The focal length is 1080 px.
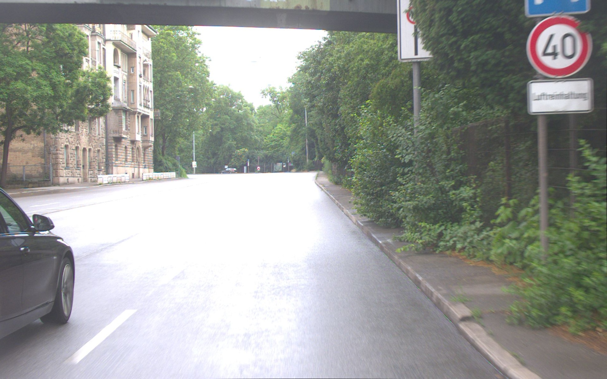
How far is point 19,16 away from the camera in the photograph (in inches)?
888

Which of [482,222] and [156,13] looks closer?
[482,222]

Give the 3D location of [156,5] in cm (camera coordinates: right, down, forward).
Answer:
(-285, -351, 2127)

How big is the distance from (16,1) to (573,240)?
13.7 metres

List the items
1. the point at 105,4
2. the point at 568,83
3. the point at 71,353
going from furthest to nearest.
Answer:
1. the point at 105,4
2. the point at 568,83
3. the point at 71,353

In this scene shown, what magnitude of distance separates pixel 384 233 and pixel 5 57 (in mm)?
48875

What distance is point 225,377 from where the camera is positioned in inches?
316

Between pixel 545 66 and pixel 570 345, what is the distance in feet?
15.1

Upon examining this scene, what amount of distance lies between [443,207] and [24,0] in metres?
9.46

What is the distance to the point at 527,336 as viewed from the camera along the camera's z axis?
949cm

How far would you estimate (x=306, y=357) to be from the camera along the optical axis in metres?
8.79

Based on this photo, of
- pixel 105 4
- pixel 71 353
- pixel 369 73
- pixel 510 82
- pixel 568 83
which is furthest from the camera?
pixel 369 73

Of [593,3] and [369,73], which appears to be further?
[369,73]

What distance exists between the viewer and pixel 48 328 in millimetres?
9467

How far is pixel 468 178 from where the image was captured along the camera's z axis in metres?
17.5

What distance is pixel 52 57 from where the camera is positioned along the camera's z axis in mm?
79499

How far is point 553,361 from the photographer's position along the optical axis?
8.31 metres

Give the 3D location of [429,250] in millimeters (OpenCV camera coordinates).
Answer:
(1939, 983, 16387)

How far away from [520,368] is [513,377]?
7.3 inches

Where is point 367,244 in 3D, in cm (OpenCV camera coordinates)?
(127, 114, 2088)

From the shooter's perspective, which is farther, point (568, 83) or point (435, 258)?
point (435, 258)

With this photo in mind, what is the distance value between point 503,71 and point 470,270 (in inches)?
151

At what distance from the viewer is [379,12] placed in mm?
21663
